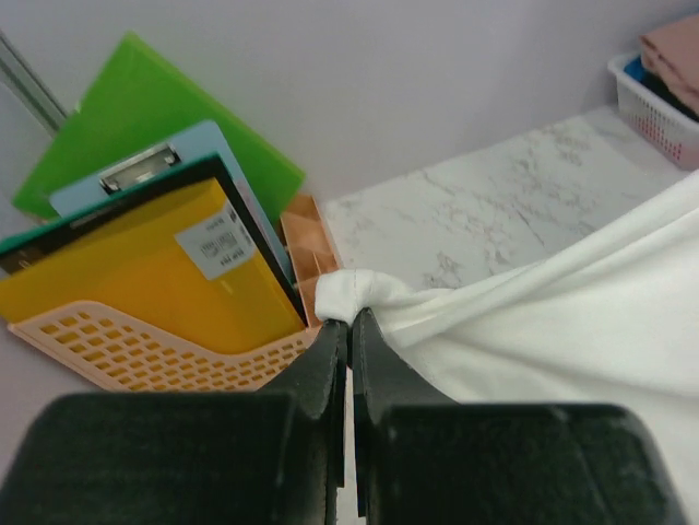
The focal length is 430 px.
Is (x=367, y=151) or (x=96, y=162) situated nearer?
(x=96, y=162)

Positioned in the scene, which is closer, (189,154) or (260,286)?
(260,286)

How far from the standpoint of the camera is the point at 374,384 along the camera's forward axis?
8.1cm

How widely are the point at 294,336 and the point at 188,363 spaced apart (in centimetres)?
13.5

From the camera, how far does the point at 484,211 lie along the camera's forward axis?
74.0 cm

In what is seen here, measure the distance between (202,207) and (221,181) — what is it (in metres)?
0.05

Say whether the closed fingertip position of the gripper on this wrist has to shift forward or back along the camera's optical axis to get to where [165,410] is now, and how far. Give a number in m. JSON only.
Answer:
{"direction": "back", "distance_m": 0.116}

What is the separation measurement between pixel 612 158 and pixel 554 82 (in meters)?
0.17

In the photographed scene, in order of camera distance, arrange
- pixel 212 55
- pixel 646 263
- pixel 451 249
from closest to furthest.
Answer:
pixel 646 263 < pixel 212 55 < pixel 451 249

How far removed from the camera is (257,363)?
0.57 metres

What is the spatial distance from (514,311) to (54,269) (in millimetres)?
403

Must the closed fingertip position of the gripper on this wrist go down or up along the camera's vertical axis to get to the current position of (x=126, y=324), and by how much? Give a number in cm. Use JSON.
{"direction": "down", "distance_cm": 4.5}

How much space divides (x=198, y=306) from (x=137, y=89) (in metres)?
0.28

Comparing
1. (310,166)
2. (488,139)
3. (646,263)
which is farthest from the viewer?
(488,139)

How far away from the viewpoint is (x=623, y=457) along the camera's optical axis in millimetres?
30

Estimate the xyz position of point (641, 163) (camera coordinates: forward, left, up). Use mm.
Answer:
(730, -493, 173)

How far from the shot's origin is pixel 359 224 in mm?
788

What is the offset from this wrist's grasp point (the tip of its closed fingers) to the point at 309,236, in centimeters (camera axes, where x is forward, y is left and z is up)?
(56.9, 7.5, 6.4)

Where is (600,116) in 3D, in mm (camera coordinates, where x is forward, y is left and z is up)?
(832, -480, 289)

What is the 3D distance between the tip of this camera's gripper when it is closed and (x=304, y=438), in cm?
10.5

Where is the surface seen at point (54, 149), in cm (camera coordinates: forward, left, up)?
(49.7, 35.5, 13.5)

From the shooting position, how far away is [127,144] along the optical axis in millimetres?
537

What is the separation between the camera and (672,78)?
27.09 inches

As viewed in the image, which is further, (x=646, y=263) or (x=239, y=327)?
(x=239, y=327)

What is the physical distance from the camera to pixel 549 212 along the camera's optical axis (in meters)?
0.71

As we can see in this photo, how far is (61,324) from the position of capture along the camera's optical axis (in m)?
0.43

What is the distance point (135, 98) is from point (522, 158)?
0.65 meters
